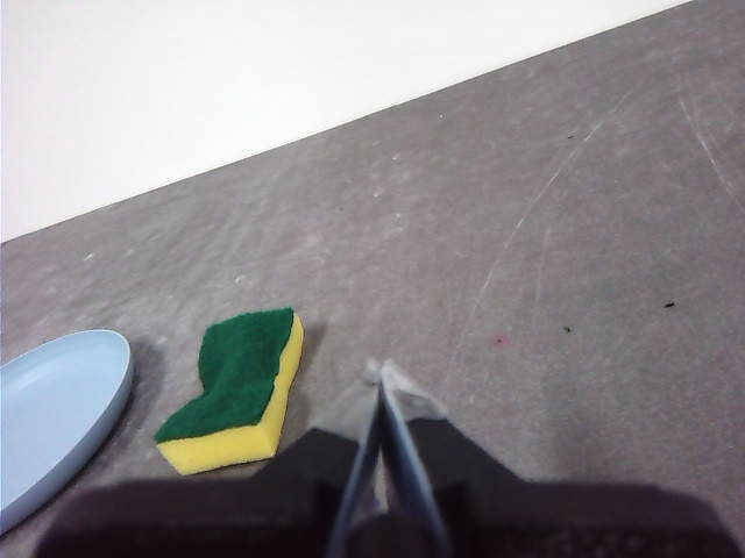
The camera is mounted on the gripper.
Prompt: Which sits in front relative to the camera, the sponge at column 236, row 386 or the grey tabletop at column 559, row 231?
Response: It's the sponge.

Prompt: length the sponge at column 236, row 386 please
Measure in cm.
Response: Probably 11.0 centimeters.

